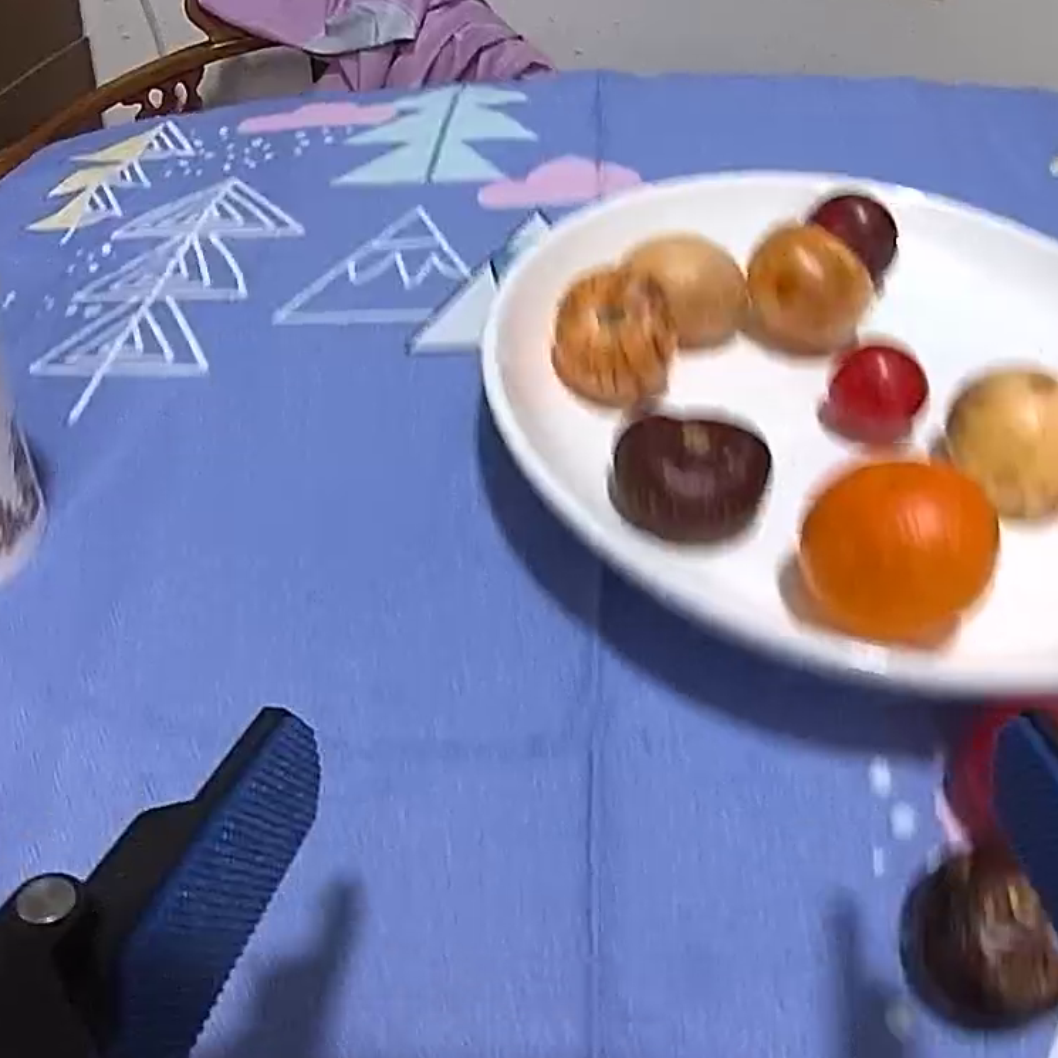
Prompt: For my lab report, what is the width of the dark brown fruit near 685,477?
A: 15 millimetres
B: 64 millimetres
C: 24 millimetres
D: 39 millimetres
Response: D: 39 millimetres

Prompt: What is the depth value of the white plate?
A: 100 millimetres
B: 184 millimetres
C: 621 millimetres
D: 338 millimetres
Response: D: 338 millimetres

